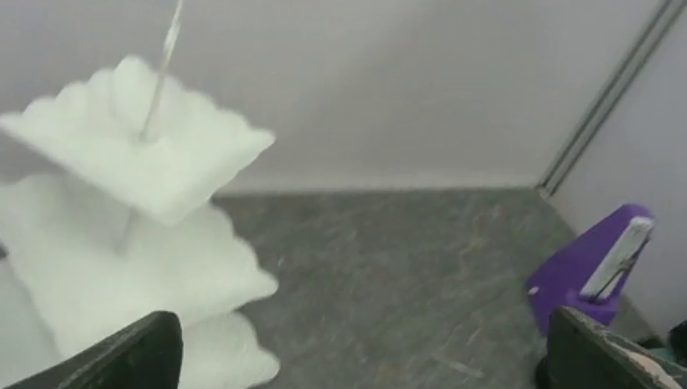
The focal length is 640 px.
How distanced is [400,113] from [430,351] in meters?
0.346

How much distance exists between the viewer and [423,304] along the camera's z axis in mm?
812

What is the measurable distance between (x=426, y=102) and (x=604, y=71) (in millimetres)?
321

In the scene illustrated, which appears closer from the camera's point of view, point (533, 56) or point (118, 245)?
point (118, 245)

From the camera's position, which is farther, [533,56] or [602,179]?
[602,179]

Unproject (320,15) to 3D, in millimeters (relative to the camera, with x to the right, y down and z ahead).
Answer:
(-26, -208, 764)

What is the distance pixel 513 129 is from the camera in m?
1.031

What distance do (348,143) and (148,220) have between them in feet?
1.296

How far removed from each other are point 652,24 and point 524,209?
13.45 inches

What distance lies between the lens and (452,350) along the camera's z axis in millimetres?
768

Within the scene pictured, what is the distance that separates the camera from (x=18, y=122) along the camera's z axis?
0.447 meters

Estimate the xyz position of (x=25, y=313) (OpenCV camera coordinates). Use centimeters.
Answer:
(-30.7, 11.6, 61.7)

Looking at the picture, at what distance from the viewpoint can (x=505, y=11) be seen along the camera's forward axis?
85.9cm

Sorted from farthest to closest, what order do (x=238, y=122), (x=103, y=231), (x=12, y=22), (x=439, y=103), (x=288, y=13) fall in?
(x=439, y=103)
(x=288, y=13)
(x=12, y=22)
(x=103, y=231)
(x=238, y=122)

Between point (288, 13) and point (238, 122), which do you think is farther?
point (288, 13)

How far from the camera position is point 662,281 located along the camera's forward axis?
3.143 ft

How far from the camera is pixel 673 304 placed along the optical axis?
0.944m

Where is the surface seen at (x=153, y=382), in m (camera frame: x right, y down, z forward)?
(-0.039, 0.038, 0.128)

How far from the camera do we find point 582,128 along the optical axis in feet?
3.553

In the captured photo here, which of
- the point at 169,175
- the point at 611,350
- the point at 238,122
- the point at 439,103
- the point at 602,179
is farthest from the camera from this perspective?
the point at 602,179

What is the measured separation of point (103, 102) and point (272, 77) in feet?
1.026

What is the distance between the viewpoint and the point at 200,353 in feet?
2.115

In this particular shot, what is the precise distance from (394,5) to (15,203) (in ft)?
1.580
